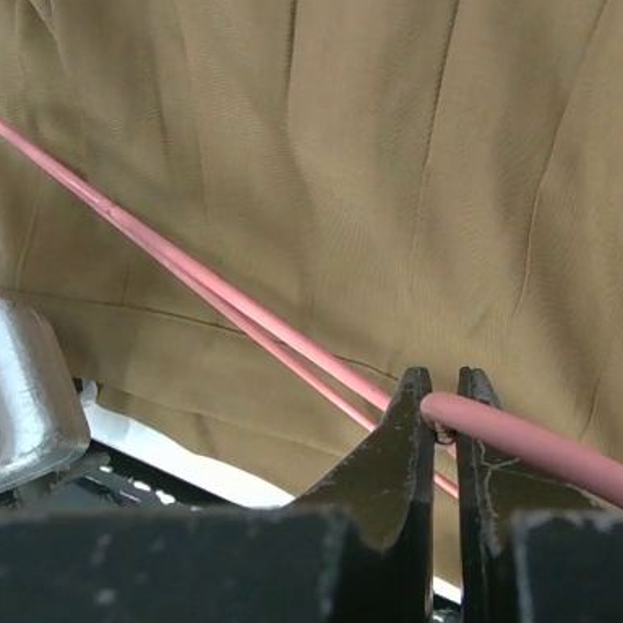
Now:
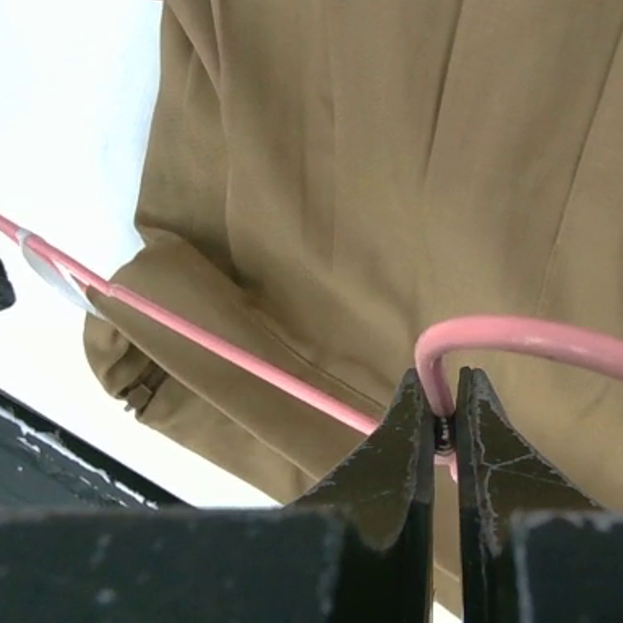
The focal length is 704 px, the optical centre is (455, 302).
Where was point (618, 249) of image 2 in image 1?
[486, 166]
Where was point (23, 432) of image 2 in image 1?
out of view
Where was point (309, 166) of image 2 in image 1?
[163, 103]
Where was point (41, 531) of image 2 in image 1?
on the gripper
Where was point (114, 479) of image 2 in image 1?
out of view
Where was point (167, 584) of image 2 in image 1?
on the gripper
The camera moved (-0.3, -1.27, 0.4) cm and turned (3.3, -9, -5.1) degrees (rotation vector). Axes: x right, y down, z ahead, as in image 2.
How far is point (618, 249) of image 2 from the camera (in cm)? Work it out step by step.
Same point in image 1: (486, 166)
Lens distortion: small
Corrected for the turn = (486, 166) rotated by (-3.3, 9, 5.1) degrees = (608, 214)
Shift in y = 214 - 249 = -35 px
Pixels from centre = 214 - 302 = -88 px
Depth = (focal length * move down - pixels from centre * move ahead) / shift = (704 * (-1.27) - (-88) * 0.4) / (-35) = (-894.08 - (-35.2)) / (-35) = -858.88 / (-35) = 24.5 cm
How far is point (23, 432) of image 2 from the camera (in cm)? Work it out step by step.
Same point in image 1: out of view, so can't triangulate
Depth: about 36.6 cm
